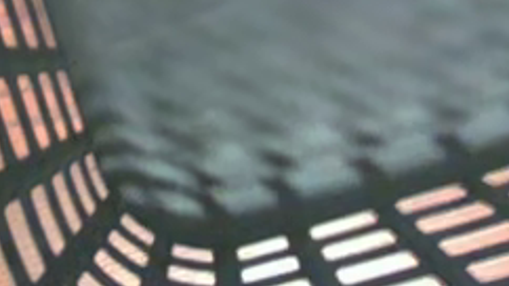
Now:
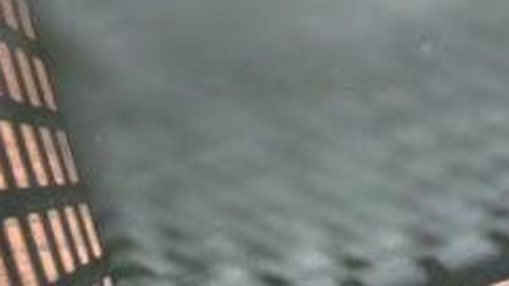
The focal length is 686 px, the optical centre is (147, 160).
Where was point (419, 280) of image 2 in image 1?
[438, 159]
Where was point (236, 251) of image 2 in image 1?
[235, 126]
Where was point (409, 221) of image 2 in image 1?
[429, 94]
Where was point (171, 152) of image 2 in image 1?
[162, 13]
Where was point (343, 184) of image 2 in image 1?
[358, 51]
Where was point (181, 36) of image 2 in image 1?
out of view
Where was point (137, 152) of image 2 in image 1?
[124, 13]
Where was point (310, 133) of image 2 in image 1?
out of view
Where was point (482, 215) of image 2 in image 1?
out of view
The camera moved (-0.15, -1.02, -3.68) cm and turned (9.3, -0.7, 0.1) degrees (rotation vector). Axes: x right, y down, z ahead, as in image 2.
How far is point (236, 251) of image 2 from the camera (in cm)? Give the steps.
In image 1: (235, 126)
Lens distortion: small
Without the rotation = (235, 126) rotated by (-9.3, 0.7, -0.1) degrees = (244, 238)
Parallax in y = 238 - 251 = -13 px
Pixels from centre = 238 - 160 = 78 px
Depth = (focal length · move down - pixels from centre · move ahead) / parallax = (686 · (-1.02) - 78 · (-3.68)) / (-13) = (-699.72 - (-287.04)) / (-13) = -412.68 / (-13) = 31.7 cm
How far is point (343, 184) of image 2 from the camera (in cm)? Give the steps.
In image 1: (358, 51)
Lens distortion: small
Without the rotation = (358, 51) rotated by (-9.3, 0.7, -0.1) degrees = (364, 163)
Parallax in x = 364 - 343 = 21 px
Pixels from centre = 364 - 147 = 217 px
Depth = (focal length · move right - pixels from centre · move ahead) / parallax = (686 · (-0.15) - 217 · (-3.68)) / 21 = (-102.9 - (-798.56)) / 21 = 695.66 / 21 = 33.1 cm
